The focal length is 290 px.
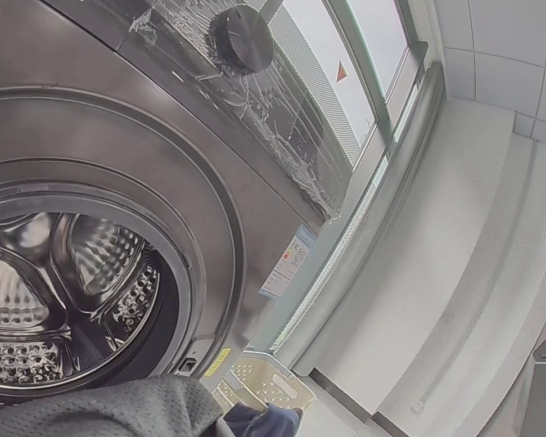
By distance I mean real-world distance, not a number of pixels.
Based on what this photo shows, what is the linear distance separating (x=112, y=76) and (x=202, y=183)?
129 mm

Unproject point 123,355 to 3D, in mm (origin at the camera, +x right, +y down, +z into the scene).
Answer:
(-202, 199, 351)

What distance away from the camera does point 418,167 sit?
247.8 cm

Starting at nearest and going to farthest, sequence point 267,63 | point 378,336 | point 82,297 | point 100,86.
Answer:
point 100,86, point 267,63, point 82,297, point 378,336

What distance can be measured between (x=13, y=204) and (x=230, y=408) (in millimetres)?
712

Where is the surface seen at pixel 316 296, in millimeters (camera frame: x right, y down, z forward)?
(339, 570, 2222)

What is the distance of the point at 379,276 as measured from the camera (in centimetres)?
231.9

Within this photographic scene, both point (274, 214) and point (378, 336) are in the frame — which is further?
point (378, 336)

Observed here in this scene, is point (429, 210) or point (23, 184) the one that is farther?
point (429, 210)

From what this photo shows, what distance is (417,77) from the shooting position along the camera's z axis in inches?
97.31

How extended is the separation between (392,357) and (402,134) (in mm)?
1720

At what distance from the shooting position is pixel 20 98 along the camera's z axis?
0.442 ft

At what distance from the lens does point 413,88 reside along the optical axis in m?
2.487

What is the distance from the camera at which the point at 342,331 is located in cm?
227.5

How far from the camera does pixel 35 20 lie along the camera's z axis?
12.2 cm

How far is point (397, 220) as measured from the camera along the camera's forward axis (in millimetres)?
2411

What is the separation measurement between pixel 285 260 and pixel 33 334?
20.17 inches

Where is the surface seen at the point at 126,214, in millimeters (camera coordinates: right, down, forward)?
(-119, -5, 220)

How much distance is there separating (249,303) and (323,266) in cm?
184.4

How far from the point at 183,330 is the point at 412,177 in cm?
251.9

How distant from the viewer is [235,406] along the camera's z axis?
2.124 ft

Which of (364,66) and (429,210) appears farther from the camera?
(429,210)

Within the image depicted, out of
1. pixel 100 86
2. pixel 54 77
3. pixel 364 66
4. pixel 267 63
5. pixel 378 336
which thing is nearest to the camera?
pixel 54 77
